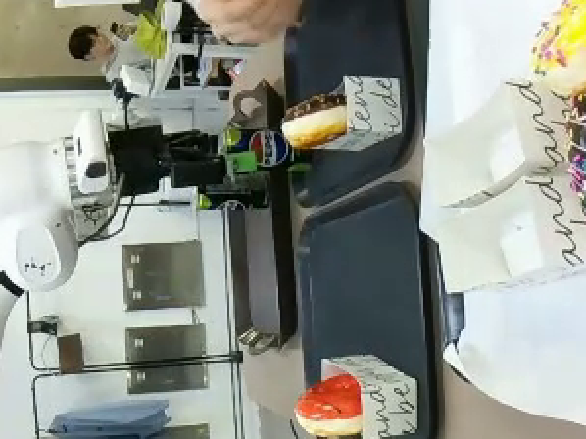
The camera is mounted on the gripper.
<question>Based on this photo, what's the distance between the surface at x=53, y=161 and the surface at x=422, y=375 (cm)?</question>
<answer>47.1 cm or so.</answer>
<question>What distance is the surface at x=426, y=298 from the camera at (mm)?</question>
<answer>Around 598 mm.</answer>
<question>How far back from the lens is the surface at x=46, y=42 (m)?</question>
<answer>I'd estimate 3.664 m.</answer>
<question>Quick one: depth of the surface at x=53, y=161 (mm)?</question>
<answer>779 mm or so.</answer>
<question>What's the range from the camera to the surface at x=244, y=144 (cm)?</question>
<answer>It's about 85.6 cm away.</answer>
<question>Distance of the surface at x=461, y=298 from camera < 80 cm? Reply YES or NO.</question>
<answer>YES</answer>
